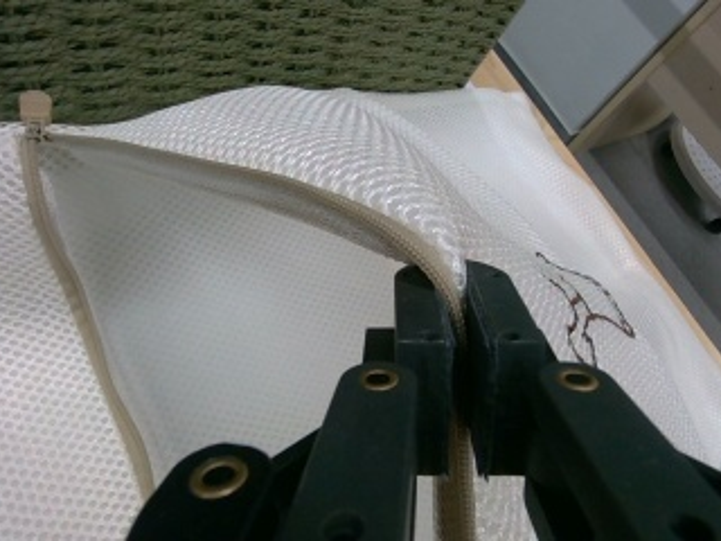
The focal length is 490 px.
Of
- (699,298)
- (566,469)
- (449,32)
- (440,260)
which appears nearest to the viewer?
(566,469)

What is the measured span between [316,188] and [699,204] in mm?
1894

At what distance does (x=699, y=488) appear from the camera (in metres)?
0.047

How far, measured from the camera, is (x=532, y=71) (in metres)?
1.432

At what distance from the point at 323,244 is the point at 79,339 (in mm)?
117

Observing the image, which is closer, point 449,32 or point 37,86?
point 37,86

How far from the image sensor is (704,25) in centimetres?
108.4

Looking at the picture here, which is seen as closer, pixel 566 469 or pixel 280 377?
pixel 566 469

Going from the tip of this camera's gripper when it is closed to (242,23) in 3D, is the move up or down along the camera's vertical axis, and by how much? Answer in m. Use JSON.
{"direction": "up", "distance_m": 0.123}

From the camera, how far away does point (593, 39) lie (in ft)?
4.154

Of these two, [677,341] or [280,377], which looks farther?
[677,341]

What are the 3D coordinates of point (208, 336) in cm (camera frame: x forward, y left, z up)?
(23.4, 7.0, -3.1)

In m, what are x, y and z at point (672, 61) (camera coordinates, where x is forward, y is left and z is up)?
(1.159, -0.786, 0.526)

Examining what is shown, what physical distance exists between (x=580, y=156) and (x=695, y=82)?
1.273 feet

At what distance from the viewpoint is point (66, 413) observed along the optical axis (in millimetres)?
203

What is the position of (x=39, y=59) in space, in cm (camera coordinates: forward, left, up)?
(20.7, 12.8, 8.4)

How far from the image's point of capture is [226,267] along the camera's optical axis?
0.813 feet

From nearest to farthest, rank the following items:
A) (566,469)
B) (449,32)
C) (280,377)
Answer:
(566,469), (280,377), (449,32)

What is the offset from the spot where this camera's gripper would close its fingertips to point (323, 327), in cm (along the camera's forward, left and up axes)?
(14.1, 3.7, -2.3)

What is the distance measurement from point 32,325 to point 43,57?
108 mm

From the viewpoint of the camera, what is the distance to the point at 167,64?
0.238 m

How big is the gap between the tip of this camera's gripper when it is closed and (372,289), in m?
0.154

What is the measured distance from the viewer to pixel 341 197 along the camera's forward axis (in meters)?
0.108

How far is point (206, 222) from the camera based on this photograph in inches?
9.77

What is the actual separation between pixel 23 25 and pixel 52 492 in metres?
0.173

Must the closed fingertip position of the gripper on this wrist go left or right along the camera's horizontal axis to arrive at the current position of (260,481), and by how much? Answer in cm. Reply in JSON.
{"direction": "left", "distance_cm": 3.0}

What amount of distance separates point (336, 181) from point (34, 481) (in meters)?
0.169
